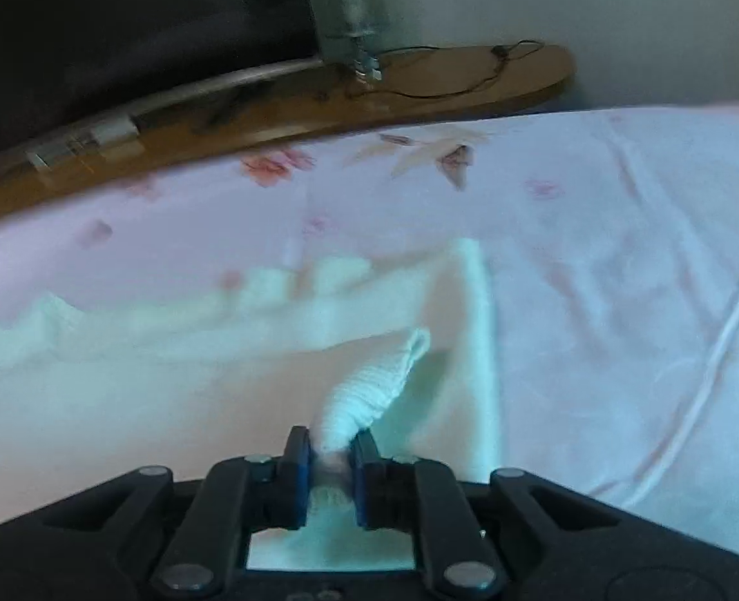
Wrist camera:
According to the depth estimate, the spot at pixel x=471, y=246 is 24.6 cm from the camera.
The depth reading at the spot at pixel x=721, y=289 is 21.4 cm.
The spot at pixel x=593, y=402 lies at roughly 17.8 cm from the camera.
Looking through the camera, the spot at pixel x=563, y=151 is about 34.4 cm away.
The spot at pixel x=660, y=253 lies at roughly 24.2 cm from the camera.
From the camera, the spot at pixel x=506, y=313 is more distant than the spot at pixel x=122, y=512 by 15.6 cm.
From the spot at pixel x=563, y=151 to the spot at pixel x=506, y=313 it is 19.6 cm.
